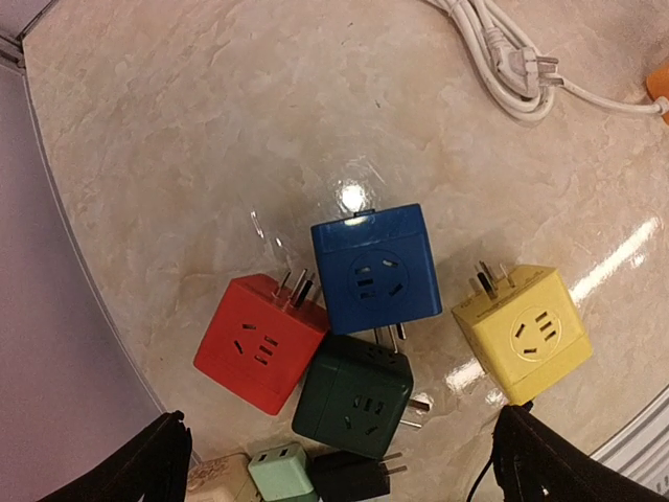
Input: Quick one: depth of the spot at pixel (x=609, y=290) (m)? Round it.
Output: 0.22 meters
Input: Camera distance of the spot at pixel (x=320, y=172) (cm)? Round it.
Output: 25 centimeters
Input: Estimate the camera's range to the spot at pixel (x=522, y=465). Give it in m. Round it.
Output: 0.08 meters
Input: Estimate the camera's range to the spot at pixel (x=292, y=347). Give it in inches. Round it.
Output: 7 inches
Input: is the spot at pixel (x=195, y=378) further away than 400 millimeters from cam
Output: no
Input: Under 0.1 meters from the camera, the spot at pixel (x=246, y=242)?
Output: no
